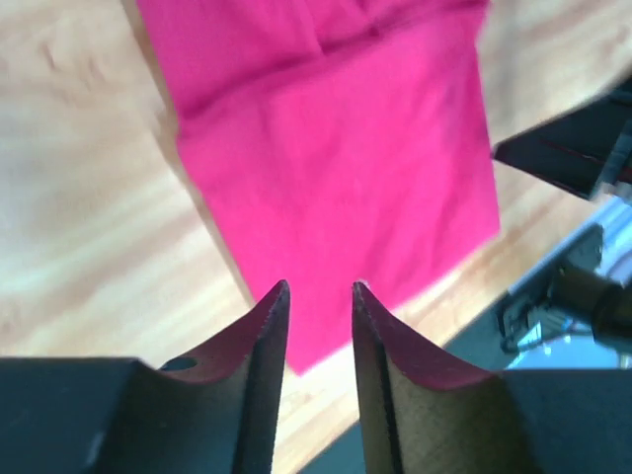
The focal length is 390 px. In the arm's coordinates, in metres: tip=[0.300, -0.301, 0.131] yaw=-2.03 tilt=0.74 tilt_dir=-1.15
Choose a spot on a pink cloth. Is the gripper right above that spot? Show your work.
Pink cloth: at (334, 142)
Going straight down, the gripper lands at: (234, 225)
Gap right in the image ≈ 0.069 m
Gap up in the image ≈ 0.048 m
Image right, in the arm's axes = (cos(yaw), sin(yaw)) = (cos(-2.03), sin(-2.03)) = (-0.443, -0.896)
Image up, in the arm's axes = (-sin(yaw), cos(yaw)) = (0.896, -0.443)
Move = gap right * image right + gap up * image up = 0.069 * (-0.443, -0.896) + 0.048 * (0.896, -0.443) = (0.012, -0.083) m
Goal = tip + move = (0.300, -0.301) + (0.012, -0.083) = (0.312, -0.384) m
Length of the move = sqrt(0.012^2 + (-0.083)^2) = 0.084 m
Lined up (within 0.02 m)? 0.084 >= 0.02, so no
